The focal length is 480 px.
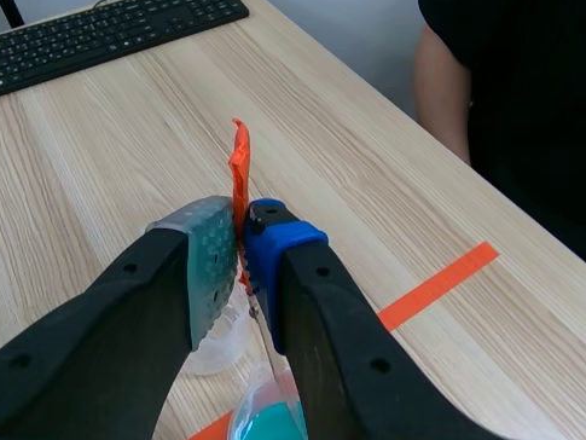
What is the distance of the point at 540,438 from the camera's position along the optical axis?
0.383m

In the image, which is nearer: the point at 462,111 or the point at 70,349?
the point at 70,349

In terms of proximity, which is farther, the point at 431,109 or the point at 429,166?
the point at 431,109

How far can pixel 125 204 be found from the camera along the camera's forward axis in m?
0.508

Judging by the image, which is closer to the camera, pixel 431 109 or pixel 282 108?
pixel 282 108

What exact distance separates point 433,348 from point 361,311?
0.378 metres

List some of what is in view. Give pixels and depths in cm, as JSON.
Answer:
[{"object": "black keyboard", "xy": [98, 33], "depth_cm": 66.2}, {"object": "blue cup", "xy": [265, 432], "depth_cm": 34.7}]

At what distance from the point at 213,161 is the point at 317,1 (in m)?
0.456

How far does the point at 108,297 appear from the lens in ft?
0.256

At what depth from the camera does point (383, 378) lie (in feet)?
0.212

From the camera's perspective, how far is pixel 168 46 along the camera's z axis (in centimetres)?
67.2

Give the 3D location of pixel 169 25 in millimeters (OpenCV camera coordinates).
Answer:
(-181, -285, 681)

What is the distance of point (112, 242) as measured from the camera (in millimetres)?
481

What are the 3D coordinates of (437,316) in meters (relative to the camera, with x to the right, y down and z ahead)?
(0.135, 0.089, 0.443)

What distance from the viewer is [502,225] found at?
1.653 feet

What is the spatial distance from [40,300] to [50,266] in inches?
1.44

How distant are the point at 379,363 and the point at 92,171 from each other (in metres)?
0.530

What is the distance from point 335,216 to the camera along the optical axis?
19.92 inches
